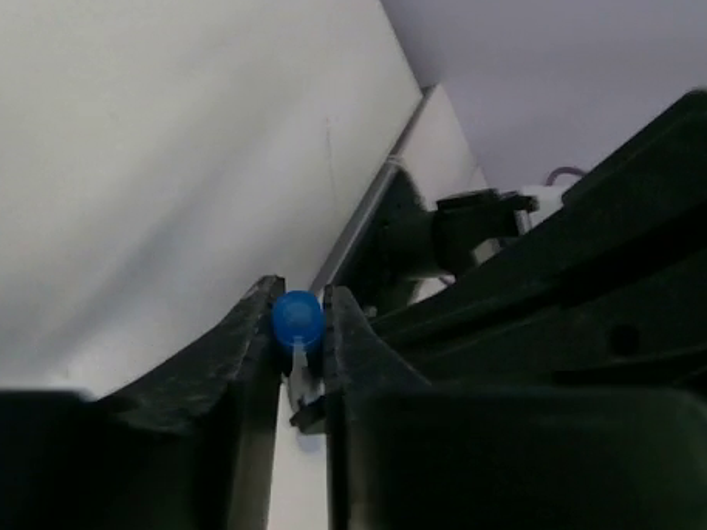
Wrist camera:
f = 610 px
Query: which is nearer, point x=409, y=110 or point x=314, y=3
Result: point x=314, y=3
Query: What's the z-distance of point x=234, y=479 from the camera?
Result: 8.2 centimeters
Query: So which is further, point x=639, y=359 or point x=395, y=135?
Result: point x=395, y=135
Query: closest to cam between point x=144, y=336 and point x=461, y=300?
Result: point x=461, y=300
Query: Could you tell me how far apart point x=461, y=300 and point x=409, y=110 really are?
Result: 58.9 centimeters
